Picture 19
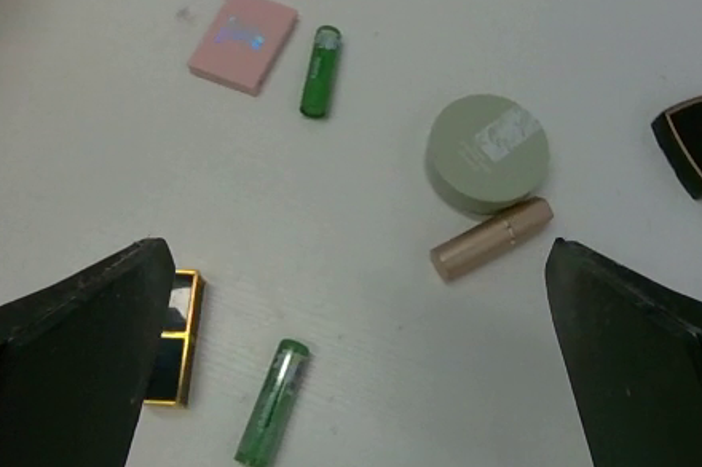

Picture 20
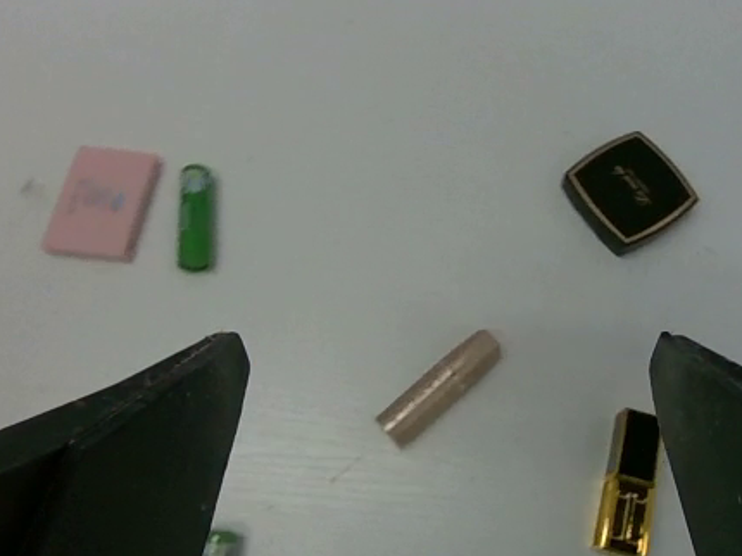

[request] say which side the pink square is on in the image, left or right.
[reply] left
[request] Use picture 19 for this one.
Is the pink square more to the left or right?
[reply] left
